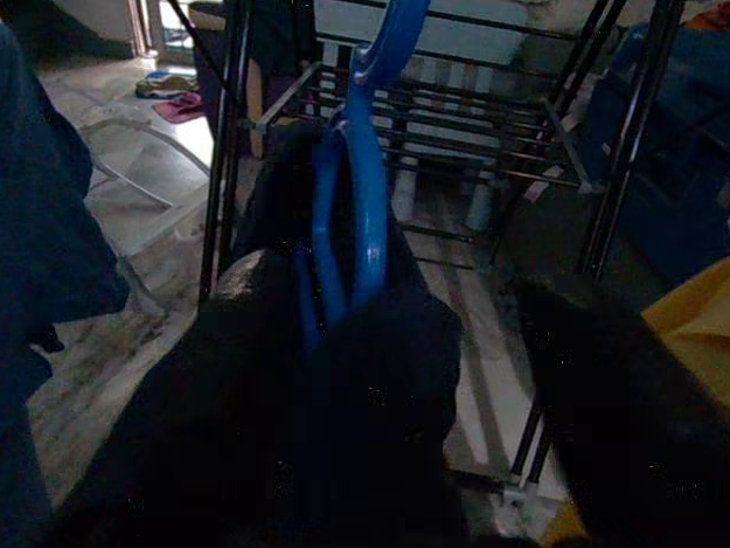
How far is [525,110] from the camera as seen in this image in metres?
0.928

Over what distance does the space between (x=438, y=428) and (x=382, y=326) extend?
0.020 m

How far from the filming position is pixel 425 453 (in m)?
0.076

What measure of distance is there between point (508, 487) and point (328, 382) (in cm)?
78.9

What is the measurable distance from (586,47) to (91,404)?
1.085 meters

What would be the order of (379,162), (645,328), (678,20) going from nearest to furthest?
(645,328) → (379,162) → (678,20)

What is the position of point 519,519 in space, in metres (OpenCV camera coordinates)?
(0.243, 0.387, 0.744)

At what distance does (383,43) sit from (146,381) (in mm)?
87

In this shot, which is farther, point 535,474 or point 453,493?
point 535,474

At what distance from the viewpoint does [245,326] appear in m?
0.072

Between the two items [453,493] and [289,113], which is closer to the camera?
[453,493]

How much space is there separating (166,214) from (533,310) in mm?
1004

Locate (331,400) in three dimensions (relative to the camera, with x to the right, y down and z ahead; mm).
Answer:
(-6, 21, 78)

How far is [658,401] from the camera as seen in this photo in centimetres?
6.2

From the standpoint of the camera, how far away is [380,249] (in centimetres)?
10.3

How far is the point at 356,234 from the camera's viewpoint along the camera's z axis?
0.347ft

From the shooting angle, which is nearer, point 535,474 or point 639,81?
point 639,81

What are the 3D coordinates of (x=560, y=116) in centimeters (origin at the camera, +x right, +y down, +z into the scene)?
(35.3, -28.5, 84.5)

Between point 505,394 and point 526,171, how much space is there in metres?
0.426

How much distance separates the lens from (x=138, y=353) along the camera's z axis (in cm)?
88.9

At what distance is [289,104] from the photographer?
2.658 feet

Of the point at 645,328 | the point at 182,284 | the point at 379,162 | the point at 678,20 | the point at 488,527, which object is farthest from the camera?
the point at 182,284

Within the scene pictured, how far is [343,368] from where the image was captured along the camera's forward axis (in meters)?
0.082
